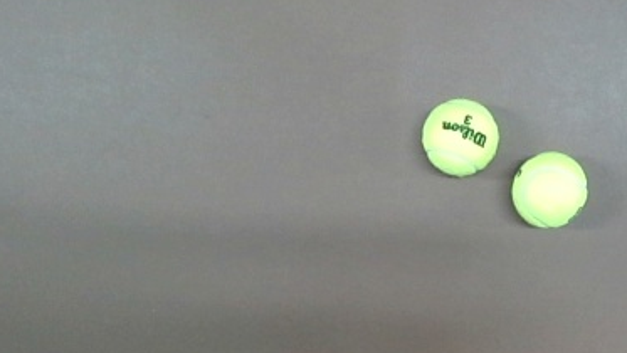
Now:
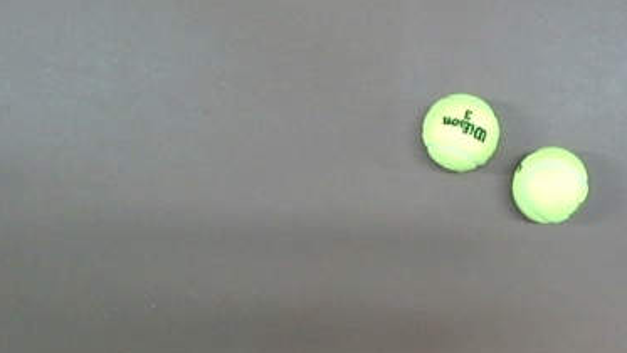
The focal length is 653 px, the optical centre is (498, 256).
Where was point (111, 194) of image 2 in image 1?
[112, 198]
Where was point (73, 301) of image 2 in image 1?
[73, 306]
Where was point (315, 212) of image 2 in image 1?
[315, 217]
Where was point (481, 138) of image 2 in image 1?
[481, 143]
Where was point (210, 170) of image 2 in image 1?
[211, 175]
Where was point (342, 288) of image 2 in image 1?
[341, 292]
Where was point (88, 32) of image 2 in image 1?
[89, 37]
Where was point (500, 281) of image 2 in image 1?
[499, 285]
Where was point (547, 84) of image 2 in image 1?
[546, 90]
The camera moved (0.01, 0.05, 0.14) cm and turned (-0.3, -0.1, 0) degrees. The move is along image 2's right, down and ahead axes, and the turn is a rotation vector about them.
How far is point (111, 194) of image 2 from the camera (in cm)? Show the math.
In image 1: (112, 198)
Lens distortion: small
Without the rotation = (112, 198) rotated by (0.3, 0.1, 0) degrees = (113, 195)
Disparity in x = 113 − 111 = 2 px, too small to triangulate
Depth ≈ 64.4 cm
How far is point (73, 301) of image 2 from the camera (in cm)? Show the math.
In image 1: (73, 306)
Lens distortion: small
Without the rotation = (73, 306) rotated by (0.3, 0.1, 0) degrees = (75, 303)
Disparity in x = 75 − 73 = 2 px, too small to triangulate
Depth ≈ 66.6 cm
